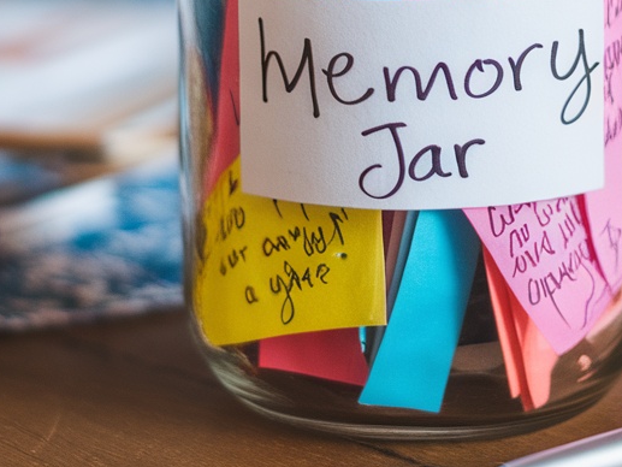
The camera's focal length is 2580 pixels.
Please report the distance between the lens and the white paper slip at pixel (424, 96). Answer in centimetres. 54.6 centimetres
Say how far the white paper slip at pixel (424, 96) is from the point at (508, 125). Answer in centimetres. 1.9 centimetres
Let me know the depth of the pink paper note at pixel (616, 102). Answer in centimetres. 57.4 centimetres
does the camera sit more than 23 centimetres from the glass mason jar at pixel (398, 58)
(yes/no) yes
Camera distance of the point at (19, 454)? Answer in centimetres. 57.0 centimetres
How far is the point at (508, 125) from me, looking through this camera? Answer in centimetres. 54.9 centimetres
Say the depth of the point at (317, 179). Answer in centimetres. 55.1 centimetres
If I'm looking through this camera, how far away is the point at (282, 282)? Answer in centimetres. 56.0 centimetres
